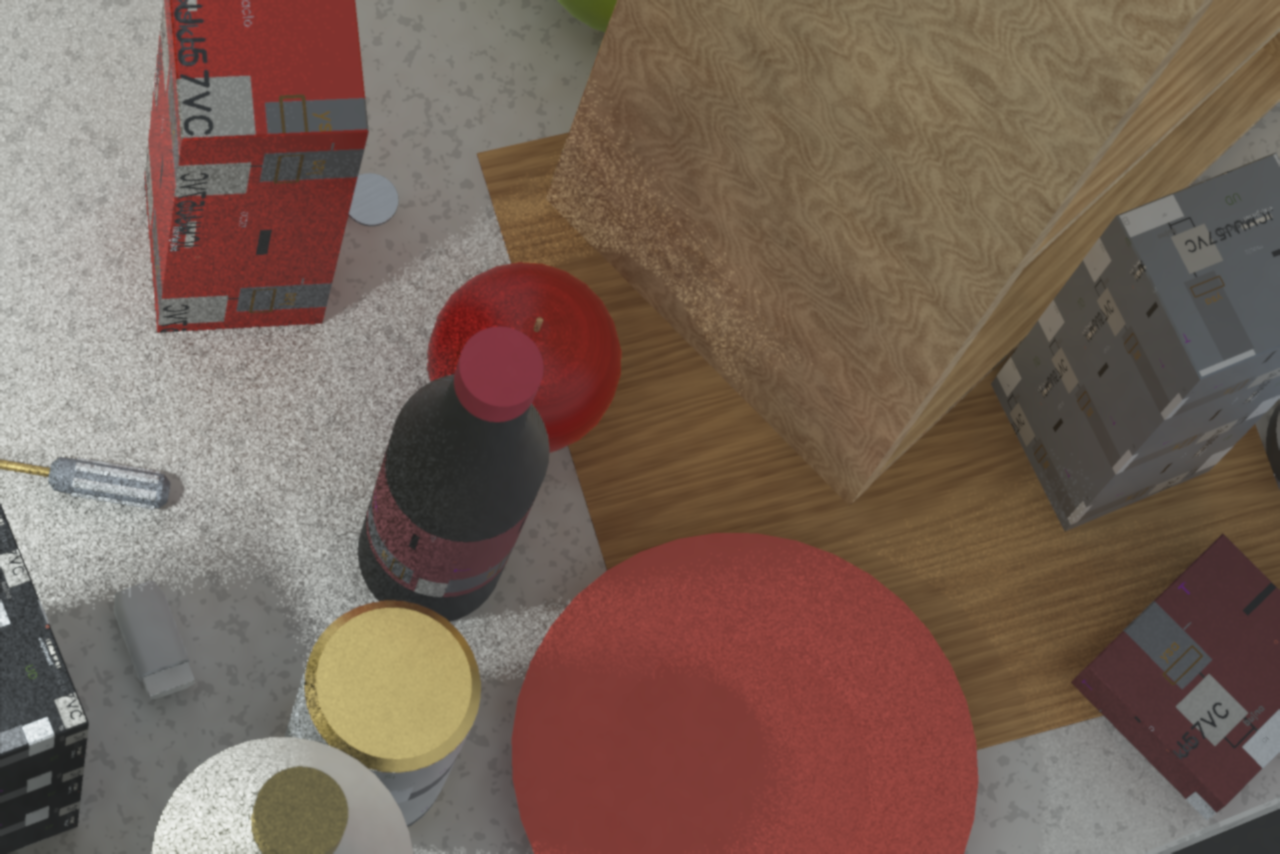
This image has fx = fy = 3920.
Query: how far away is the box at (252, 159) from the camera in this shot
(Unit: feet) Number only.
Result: 5
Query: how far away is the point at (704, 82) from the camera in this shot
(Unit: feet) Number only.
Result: 5
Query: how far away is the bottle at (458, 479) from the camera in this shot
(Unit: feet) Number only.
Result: 5
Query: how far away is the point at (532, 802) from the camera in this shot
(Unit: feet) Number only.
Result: 5
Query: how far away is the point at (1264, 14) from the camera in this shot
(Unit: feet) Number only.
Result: 5
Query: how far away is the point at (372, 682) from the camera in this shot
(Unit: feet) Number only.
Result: 5
